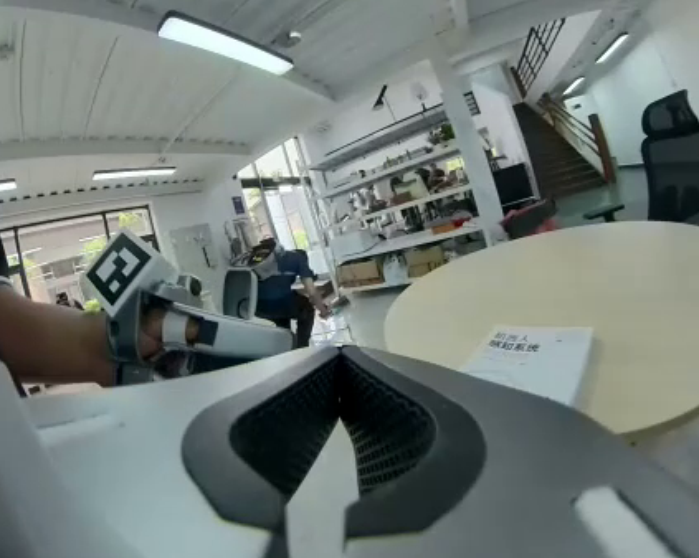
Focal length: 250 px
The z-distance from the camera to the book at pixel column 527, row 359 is thirty-six centimetres.
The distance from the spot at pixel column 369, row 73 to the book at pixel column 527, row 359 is three hundred forty-eight centimetres.
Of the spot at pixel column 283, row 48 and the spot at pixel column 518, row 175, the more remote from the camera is the spot at pixel column 518, row 175.
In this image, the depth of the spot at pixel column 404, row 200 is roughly two hundred sixty-one centimetres.
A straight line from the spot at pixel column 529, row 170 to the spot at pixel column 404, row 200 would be two hundred seventy-one centimetres long.
